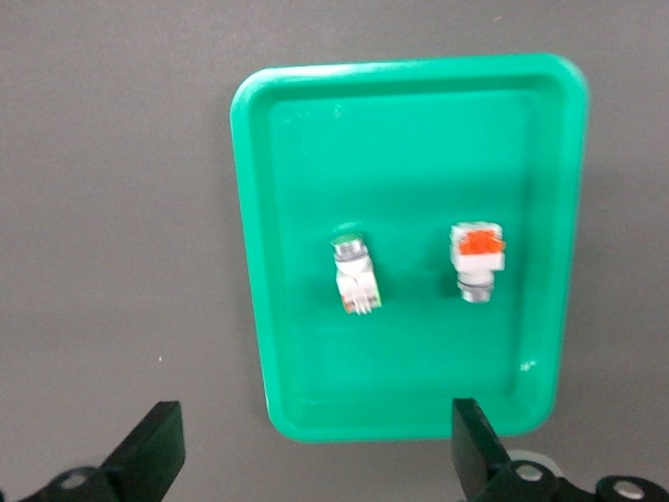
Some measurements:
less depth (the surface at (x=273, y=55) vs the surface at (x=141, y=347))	the surface at (x=273, y=55)
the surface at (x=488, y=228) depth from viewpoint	36.8 centimetres
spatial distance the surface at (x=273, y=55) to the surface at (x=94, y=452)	43.6 centimetres
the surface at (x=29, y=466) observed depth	49.3 centimetres
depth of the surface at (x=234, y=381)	45.0 centimetres
